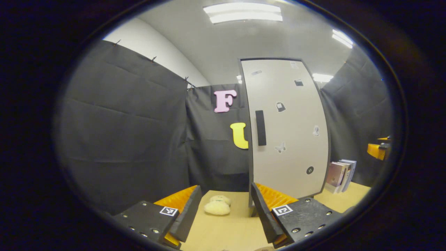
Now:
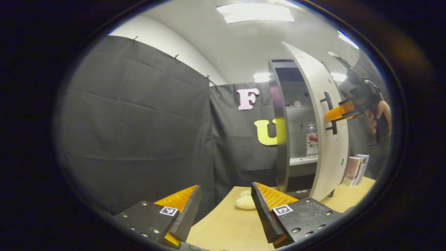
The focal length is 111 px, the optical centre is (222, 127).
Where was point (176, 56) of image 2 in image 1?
[154, 58]
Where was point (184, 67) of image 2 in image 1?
[160, 69]
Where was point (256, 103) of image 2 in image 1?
[233, 105]
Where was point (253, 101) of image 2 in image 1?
[230, 103]
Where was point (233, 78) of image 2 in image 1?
[216, 79]
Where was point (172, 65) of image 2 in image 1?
[148, 68]
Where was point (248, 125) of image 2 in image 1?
[224, 128]
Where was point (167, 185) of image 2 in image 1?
[141, 188]
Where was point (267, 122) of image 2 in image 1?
[243, 124]
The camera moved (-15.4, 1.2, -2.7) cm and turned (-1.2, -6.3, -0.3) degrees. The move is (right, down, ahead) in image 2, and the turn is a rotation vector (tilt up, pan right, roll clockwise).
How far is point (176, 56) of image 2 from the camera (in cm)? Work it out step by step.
In image 1: (154, 58)
Lens distortion: too large to triangulate
Depth by eye ≈ 95.7 cm
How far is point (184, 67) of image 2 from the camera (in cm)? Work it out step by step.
In image 1: (160, 69)
Lens distortion: too large to triangulate
Depth by eye ≈ 108.6 cm
